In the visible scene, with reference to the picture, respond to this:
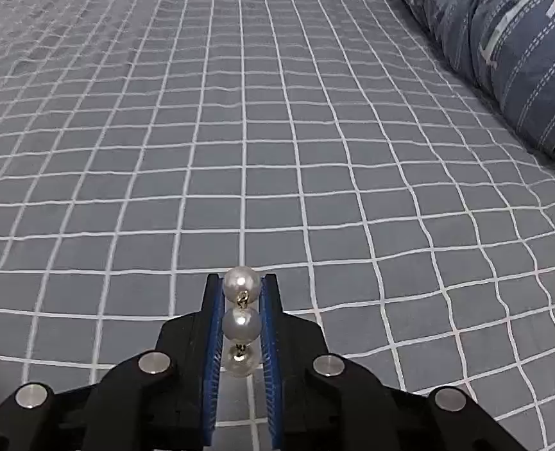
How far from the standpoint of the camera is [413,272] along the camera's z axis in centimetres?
28.9

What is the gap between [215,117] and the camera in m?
0.41

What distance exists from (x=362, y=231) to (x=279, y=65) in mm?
287

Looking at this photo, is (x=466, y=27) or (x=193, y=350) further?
(x=466, y=27)

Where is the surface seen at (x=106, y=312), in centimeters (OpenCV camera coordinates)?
(-11.6, 6.2, 25.1)

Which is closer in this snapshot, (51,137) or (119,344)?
(119,344)

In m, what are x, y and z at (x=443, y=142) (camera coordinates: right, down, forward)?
(0.186, -0.089, 0.408)

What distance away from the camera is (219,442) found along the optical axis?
209 mm

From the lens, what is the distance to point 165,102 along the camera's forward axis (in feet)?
1.40

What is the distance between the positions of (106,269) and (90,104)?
0.24 m

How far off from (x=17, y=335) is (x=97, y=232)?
0.11 meters

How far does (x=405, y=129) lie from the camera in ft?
1.37

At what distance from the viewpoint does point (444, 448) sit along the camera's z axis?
0.06m

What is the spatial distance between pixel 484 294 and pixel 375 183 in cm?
14.1

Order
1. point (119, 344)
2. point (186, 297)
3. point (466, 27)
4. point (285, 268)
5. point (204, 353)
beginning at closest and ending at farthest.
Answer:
point (204, 353), point (119, 344), point (186, 297), point (285, 268), point (466, 27)

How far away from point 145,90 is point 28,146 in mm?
158

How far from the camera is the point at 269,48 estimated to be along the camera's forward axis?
526 mm

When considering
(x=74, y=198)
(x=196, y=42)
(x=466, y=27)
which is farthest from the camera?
(x=196, y=42)

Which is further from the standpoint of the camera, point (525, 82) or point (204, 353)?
point (525, 82)

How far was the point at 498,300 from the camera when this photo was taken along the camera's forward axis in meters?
0.27

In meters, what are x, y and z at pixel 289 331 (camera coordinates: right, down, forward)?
(0.003, 0.025, 0.092)

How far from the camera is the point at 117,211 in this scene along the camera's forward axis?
0.31m
